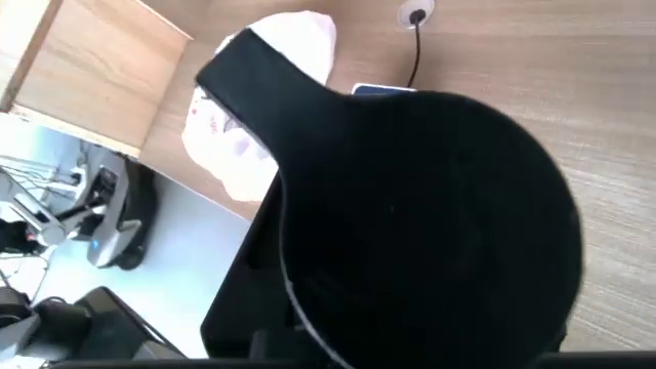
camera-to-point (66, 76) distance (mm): 678
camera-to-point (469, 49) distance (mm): 453
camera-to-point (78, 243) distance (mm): 2137
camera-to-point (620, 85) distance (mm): 353
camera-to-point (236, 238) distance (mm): 1482
